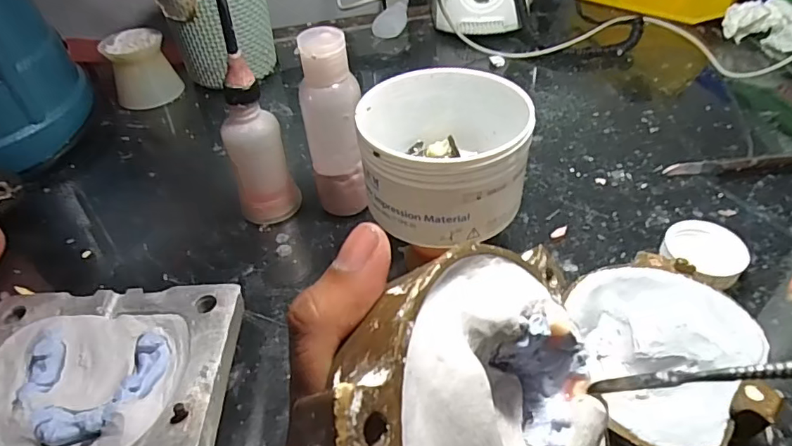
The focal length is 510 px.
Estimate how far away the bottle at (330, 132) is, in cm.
32.7
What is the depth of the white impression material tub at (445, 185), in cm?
28.5
